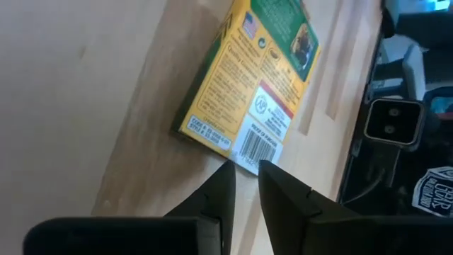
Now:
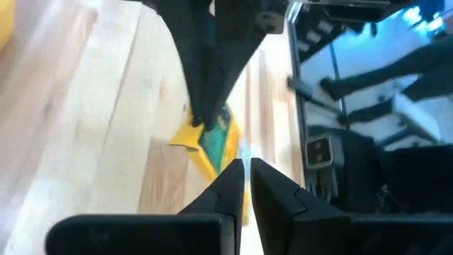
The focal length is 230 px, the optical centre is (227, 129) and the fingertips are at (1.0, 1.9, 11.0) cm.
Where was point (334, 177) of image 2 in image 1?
[398, 161]
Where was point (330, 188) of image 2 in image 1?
[384, 173]
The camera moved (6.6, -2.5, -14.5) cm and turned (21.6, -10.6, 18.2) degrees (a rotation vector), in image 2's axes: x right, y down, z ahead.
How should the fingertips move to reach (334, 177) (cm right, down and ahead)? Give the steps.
Match in image 1: (398, 161)
Lens distortion: small
Corrected for the turn = (398, 161) rotated by (-21.6, 10.6, -18.2) degrees = (515, 189)
Disparity in x = 515 - 334 = 181 px
Pixels from centre = 515 - 227 = 288 px
Depth = (focal length × move right - pixels from centre × move ahead) / disparity = (230 × 6.6 - 288 × (-14.5)) / 181 = (1518 - (-4176)) / 181 = 5694 / 181 = 31.5 cm
Right of the camera = (x - centre x) × depth / focal length = (334 - 227) × 31.5 / 230 = 14.7 cm
Down from the camera = (y - centre y) × depth / focal length = (177 - 129) × 31.5 / 230 = 6.6 cm
Offset = (right, down, depth) - fingertips = (14.7, 6.6, 31.5) - (1.0, 1.9, 11.0) = (13.7, 4.7, 20.5) cm
Between the fingers? no
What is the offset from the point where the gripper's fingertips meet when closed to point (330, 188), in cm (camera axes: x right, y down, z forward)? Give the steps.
Match in image 1: (384, 173)
Lens distortion: small
Corrected for the turn = (384, 173) rotated by (-21.6, 10.6, -18.2) degrees = (507, 211)
Disparity in x = 507 - 330 = 177 px
Pixels from centre = 507 - 227 = 280 px
Depth = (focal length × move right - pixels from centre × move ahead) / disparity = (230 × 6.6 - 280 × (-14.5)) / 177 = (1518 - (-4060)) / 177 = 5578 / 177 = 31.5 cm
Right of the camera = (x - centre x) × depth / focal length = (330 - 227) × 31.5 / 230 = 14.1 cm
Down from the camera = (y - centre y) × depth / focal length = (188 - 129) × 31.5 / 230 = 8.1 cm
Offset = (right, down, depth) - fingertips = (14.1, 8.1, 31.5) - (1.0, 1.9, 11.0) = (13.1, 6.2, 20.5) cm
Between the fingers? no
